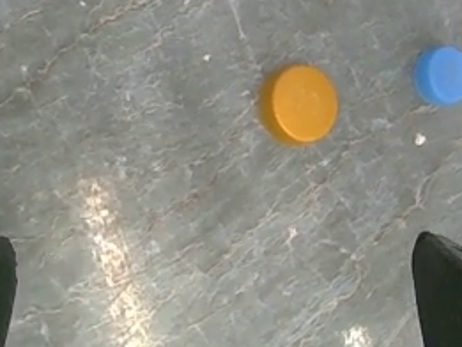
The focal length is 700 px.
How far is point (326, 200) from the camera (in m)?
0.36
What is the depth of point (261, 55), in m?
0.34
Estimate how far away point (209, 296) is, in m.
0.33
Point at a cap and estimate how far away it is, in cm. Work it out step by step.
Pixel: (441, 68)
Edge pixels: (443, 46), (443, 105)
Apparent span = 105 - 46 = 59 px
Actual span ~ 3.2 cm
Depth = focal length * actual span / apparent span = 700 * 3.2 / 59 = 38.0 cm
